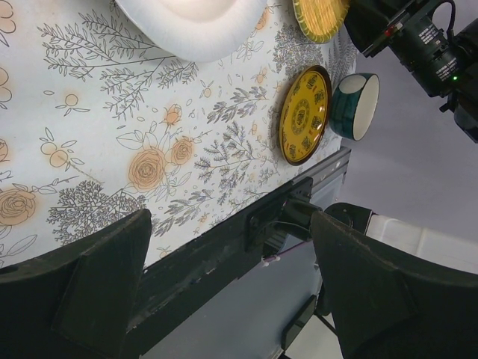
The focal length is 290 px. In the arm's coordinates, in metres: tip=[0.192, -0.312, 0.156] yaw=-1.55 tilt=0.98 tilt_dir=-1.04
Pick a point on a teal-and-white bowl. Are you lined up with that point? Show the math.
Teal-and-white bowl: at (355, 95)
Spot straight below the gripper: (91, 157)
Offset right in the image ≈ 0.396 m
Offset up in the image ≈ 0.003 m
Image right, in the arm's axes = (cos(yaw), sin(yaw)) = (cos(-1.55), sin(-1.55)) = (0.021, -1.000)
Image up, in the arm's axes = (-sin(yaw), cos(yaw)) = (1.000, 0.021)
Move = offset right × image right + offset up × image up = 0.396 × (0.021, -1.000) + 0.003 × (1.000, 0.021) = (0.011, -0.396) m
Target = tip + move = (0.192, -0.312) + (0.011, -0.396) = (0.203, -0.708) m
Distance to move = √(0.011² + (-0.396)²) = 0.396 m
Lined up (within 0.02 m)? 0.396 ≥ 0.02, so no
